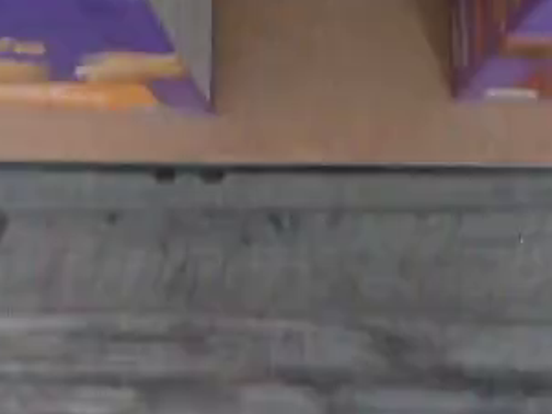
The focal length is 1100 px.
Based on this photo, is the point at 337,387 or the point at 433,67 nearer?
the point at 433,67

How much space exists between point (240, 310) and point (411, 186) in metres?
0.099

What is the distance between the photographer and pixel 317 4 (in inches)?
17.86

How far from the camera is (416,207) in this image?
51.7cm

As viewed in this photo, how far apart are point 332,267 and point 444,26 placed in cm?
12.8

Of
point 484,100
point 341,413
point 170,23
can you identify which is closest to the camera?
point 170,23

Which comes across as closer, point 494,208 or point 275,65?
point 275,65

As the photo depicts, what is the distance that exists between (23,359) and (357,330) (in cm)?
15.5

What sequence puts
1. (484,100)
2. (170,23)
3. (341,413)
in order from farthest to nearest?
(341,413) > (484,100) > (170,23)

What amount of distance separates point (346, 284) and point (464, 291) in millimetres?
55

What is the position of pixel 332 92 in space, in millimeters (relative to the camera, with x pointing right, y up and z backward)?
(23, 46, -452)

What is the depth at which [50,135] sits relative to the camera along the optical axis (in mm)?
454

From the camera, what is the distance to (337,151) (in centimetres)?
45.1

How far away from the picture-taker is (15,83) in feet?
1.215

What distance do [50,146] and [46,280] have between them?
8.9 centimetres

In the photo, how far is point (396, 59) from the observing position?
45.2cm

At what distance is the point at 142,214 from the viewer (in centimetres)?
52.0

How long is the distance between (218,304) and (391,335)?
8.2 cm

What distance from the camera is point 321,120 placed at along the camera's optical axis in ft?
1.481

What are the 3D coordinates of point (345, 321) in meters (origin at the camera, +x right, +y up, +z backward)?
(0.032, -0.053, -0.515)

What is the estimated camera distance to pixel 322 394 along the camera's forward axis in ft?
1.682

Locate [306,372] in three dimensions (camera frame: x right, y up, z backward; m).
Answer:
(0.014, -0.077, -0.513)

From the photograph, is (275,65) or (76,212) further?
(76,212)
